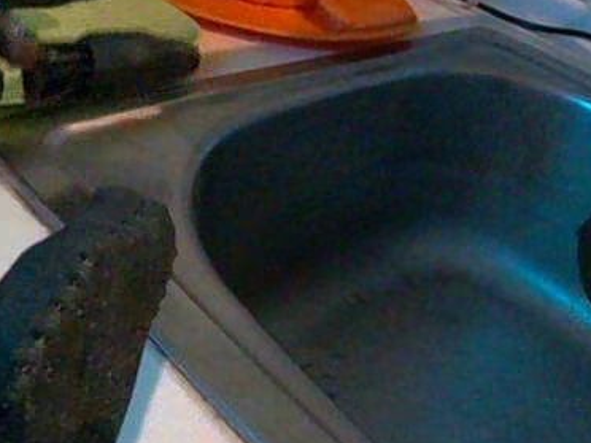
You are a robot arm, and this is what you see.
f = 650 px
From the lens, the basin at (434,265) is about 19.6 in away.
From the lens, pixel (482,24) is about 20.3 in away.
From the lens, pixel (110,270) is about 3.1 in away.
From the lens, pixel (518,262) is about 19.4 in away.
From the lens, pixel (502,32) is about 20.1 in away.
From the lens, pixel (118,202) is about 3.6 in away.
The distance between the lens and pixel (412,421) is 15.6 in.
